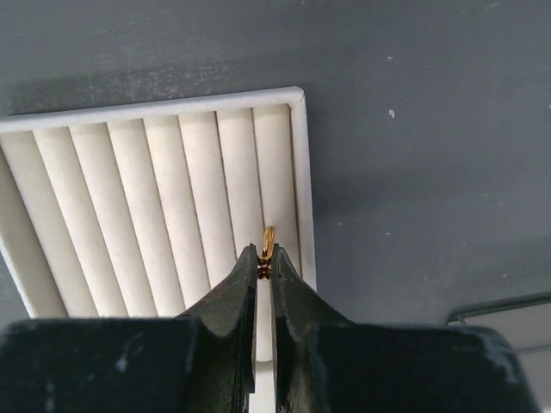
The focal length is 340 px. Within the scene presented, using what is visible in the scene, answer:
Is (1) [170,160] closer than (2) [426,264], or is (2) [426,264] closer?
(1) [170,160]

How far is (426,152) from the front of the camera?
0.166 metres

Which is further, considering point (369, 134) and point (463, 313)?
point (463, 313)

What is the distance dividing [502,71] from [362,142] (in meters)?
0.070

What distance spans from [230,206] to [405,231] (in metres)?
0.095

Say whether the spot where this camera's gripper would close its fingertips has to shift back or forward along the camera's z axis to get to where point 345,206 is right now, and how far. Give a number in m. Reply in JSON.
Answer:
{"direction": "forward", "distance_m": 0.025}

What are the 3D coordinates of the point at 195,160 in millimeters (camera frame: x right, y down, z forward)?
(-35, -21, 145)

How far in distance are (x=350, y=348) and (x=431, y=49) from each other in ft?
0.514

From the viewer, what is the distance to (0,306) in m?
0.184

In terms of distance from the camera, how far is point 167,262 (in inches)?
6.42

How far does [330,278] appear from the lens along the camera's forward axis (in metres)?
0.190

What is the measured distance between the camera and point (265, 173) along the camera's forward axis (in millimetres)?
149

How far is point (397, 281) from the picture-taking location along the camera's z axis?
0.194 metres

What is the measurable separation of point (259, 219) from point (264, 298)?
0.230ft

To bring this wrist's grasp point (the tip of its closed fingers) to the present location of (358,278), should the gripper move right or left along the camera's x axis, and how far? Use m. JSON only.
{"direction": "right", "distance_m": 0.051}

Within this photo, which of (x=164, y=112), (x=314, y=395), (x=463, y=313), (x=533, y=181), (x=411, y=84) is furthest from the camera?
(x=463, y=313)

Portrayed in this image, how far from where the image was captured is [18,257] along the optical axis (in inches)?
5.66

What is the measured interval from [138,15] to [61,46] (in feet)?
0.116

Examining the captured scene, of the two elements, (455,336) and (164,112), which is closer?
(455,336)

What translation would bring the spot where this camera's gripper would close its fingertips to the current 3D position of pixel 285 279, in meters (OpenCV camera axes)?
(0.007, 0.001, -0.046)

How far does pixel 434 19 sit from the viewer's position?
0.144 meters

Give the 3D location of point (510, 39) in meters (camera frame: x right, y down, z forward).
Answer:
(0.105, -0.076, 0.149)

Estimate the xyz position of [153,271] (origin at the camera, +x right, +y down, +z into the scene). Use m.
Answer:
(-0.059, 0.030, 0.164)

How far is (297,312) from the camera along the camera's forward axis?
0.079 m

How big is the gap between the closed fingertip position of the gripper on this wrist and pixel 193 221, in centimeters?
3.8

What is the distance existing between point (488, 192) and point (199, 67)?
157mm

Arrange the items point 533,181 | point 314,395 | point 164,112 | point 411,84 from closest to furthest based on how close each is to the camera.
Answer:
point 314,395 < point 164,112 < point 411,84 < point 533,181
